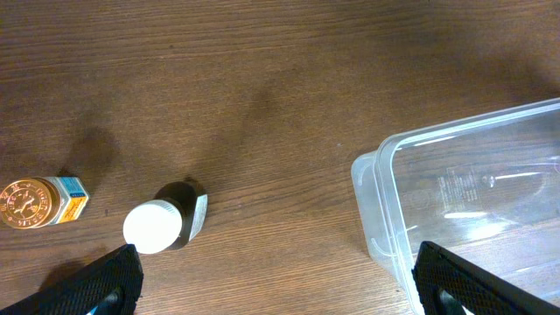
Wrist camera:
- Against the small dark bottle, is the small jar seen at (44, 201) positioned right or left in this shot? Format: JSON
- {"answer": "left"}
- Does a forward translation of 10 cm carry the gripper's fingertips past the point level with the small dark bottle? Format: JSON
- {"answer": true}
